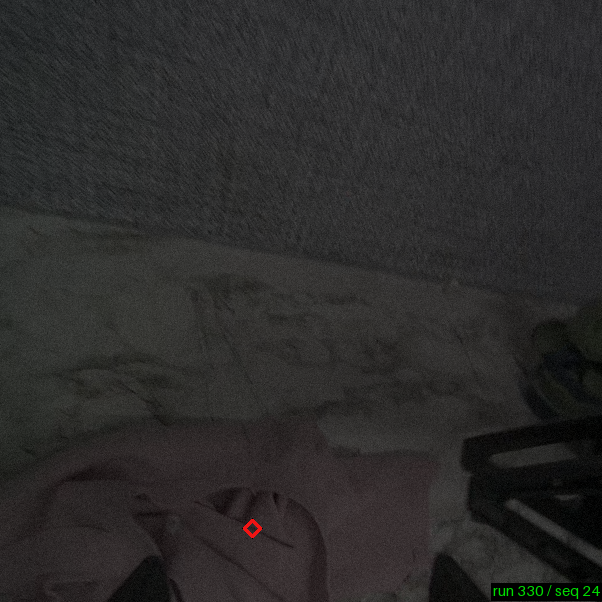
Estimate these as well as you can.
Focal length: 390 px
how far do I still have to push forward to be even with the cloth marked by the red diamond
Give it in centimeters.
about 14.7 cm
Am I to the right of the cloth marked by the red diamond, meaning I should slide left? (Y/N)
Y
